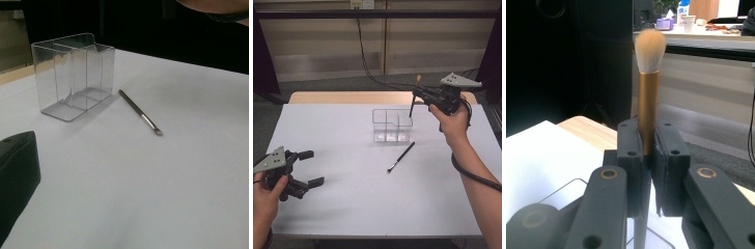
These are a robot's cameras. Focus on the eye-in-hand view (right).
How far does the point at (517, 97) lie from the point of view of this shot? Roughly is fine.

127 centimeters

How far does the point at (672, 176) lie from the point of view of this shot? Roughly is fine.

8 centimeters

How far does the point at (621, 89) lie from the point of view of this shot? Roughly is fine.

133 centimeters

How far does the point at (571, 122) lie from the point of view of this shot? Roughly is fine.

61 centimeters

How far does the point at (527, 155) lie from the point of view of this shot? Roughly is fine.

46 centimeters

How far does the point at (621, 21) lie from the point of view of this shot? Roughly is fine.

118 centimeters

